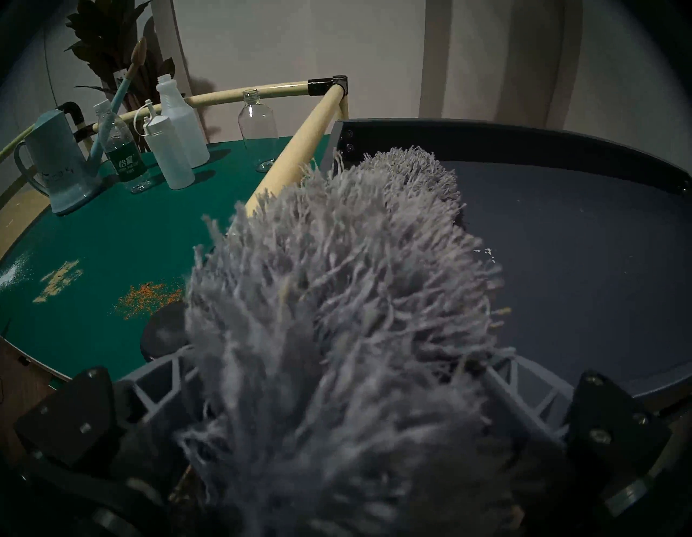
Query: Distance from the spot at pixel <246, 180> to the spot at pixel <524, 92>? (Unit: centimeters) Roughly is fine. Write numbers in words.
Result: one hundred sixty-seven centimetres
Query: Distance from the spot at pixel <289, 20> to the spot at pixel <516, 304>? (Unit: centimeters) Roughly is fine. Write numbers in words.
Result: one hundred sixty-three centimetres
Query: Distance from the spot at pixel <503, 258> to the spot at pixel <501, 39>? (Unit: centimeters) Roughly is fine. Write numbers in words.
Result: one hundred sixty-one centimetres
Query: What's the distance to the spot at pixel <202, 43> from the camera position? (Unit: centimeters) Roughly is fine. Write numbers in words.
Result: one hundred twenty-one centimetres
